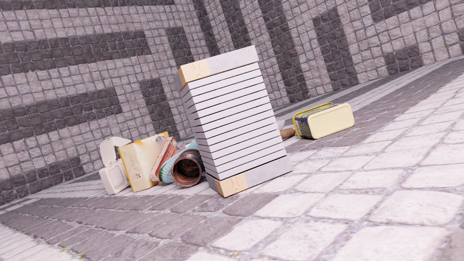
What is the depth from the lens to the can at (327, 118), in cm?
93.1
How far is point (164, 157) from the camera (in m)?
0.994
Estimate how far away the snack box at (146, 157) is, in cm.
106.3
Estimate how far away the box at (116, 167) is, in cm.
113.0
